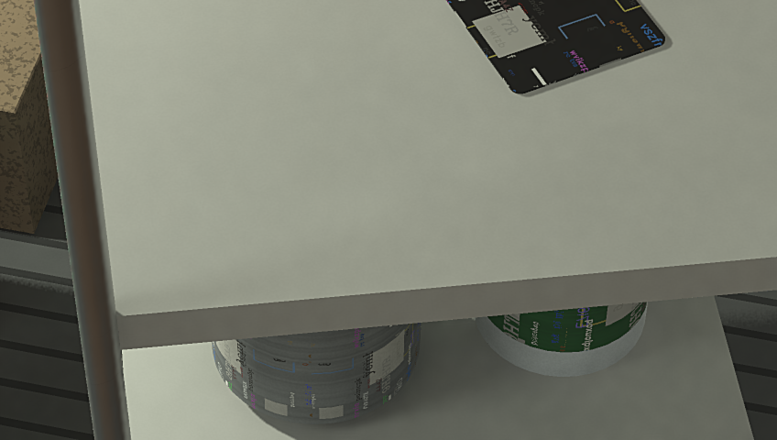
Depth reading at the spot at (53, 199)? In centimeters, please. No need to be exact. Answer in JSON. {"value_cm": 124}
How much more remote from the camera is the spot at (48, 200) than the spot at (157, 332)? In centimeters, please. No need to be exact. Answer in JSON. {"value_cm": 56}
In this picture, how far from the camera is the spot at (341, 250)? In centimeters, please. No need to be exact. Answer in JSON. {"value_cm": 68}
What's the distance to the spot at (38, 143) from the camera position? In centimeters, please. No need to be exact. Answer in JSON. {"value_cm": 120}
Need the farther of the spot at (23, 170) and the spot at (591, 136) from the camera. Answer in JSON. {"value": "spot at (23, 170)"}
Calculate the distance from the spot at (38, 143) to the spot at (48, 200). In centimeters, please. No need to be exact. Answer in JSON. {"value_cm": 5}
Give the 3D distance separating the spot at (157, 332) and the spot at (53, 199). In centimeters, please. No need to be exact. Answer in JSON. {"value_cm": 57}
